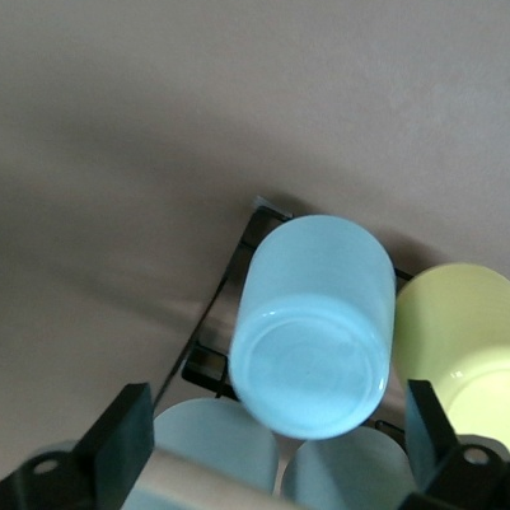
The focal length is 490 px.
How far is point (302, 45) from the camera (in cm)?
30.8
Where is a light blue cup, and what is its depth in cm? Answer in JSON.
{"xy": [309, 356], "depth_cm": 19.5}
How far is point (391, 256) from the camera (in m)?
0.34
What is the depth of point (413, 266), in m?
0.34
